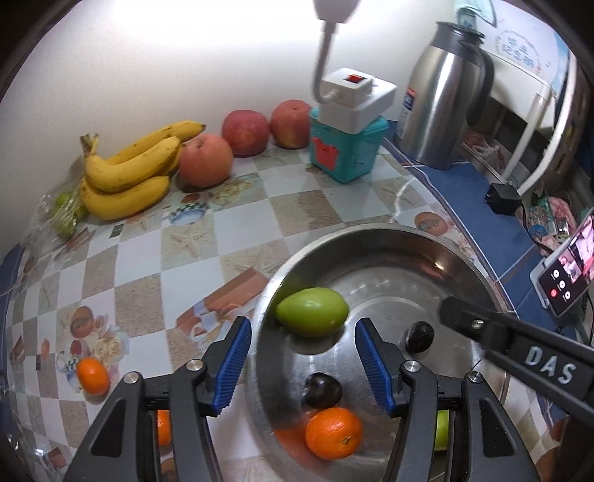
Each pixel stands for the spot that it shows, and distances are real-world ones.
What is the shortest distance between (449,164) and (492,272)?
0.723 ft

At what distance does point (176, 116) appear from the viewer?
28.5 cm

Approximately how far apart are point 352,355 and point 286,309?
0.229ft

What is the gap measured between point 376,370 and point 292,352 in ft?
0.337

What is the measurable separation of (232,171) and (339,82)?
194mm

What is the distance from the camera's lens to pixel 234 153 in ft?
1.003

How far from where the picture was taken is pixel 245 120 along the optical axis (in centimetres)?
27.4

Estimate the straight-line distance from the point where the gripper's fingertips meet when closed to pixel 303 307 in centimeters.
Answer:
2.8

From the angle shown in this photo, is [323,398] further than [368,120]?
No

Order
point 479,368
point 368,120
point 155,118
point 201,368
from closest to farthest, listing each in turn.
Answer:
1. point 201,368
2. point 479,368
3. point 368,120
4. point 155,118

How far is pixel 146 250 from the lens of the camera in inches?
8.60

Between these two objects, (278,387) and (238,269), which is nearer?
(278,387)

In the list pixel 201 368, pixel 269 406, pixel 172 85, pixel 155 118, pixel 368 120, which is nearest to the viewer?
pixel 201 368

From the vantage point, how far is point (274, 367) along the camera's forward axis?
15.4 cm

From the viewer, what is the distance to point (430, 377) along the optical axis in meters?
0.066

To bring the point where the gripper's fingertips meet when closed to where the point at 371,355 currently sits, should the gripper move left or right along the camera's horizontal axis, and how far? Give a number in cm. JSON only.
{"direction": "right", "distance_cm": 3.1}

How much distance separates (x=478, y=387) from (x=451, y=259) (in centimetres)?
16.9

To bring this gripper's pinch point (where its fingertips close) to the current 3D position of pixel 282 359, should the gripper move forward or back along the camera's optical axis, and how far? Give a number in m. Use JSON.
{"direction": "forward", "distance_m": 0.033}

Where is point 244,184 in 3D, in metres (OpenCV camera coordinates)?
(-0.072, -0.098, 0.277)

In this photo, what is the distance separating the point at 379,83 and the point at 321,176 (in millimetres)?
153

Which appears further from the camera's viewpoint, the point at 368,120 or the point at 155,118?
the point at 155,118

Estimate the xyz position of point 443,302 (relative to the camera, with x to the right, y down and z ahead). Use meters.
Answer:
(0.092, 0.027, 0.125)

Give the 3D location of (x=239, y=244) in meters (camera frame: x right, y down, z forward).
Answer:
(-0.063, -0.017, 0.227)

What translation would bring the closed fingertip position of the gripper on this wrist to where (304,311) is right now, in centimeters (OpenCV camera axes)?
(0.3, 0.1, 2.8)

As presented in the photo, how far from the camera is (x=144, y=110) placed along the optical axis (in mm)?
251

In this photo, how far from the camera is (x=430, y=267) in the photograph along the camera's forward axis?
0.679 ft

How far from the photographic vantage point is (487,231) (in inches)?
10.04
